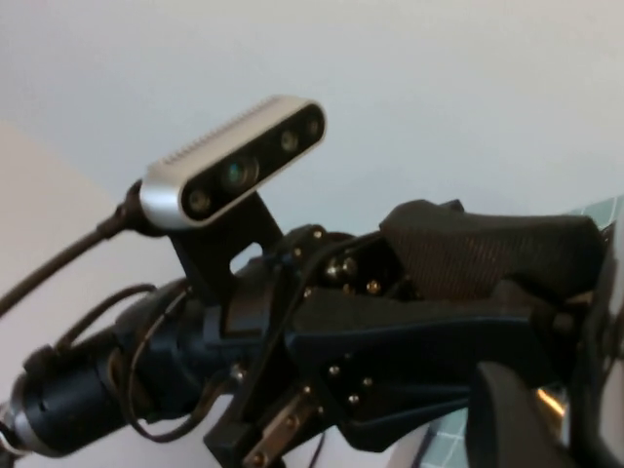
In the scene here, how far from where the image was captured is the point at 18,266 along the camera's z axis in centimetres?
100.0

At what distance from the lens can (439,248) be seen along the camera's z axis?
19.1 centimetres

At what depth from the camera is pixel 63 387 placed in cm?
31.1

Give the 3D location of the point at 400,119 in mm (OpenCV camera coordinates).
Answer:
(116, -165, 764)

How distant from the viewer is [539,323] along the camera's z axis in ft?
0.488

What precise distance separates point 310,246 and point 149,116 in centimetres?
78.3

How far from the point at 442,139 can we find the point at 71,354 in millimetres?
569

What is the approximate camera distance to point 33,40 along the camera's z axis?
0.921 m

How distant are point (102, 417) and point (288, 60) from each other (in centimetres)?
56.1

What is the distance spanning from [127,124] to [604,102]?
0.757m

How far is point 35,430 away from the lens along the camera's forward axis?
0.313 m

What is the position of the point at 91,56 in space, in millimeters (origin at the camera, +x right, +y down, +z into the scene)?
(-326, -285, 891)

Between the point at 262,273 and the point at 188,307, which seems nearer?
the point at 262,273

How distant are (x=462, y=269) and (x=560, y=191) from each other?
62.5 cm

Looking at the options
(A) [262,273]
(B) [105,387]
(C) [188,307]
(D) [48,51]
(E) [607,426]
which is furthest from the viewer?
(D) [48,51]

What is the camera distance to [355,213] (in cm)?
100.2

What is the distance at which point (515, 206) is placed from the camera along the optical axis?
2.652 ft

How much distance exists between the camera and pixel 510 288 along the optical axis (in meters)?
0.165

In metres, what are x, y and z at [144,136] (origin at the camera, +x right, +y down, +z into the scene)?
(-0.291, -0.196, 1.048)

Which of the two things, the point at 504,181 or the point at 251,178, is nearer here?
the point at 251,178

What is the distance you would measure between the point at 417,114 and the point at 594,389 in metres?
0.667

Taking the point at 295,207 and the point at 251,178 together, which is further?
the point at 295,207

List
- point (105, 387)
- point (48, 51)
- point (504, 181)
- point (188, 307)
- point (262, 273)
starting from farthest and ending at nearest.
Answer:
1. point (48, 51)
2. point (504, 181)
3. point (105, 387)
4. point (188, 307)
5. point (262, 273)
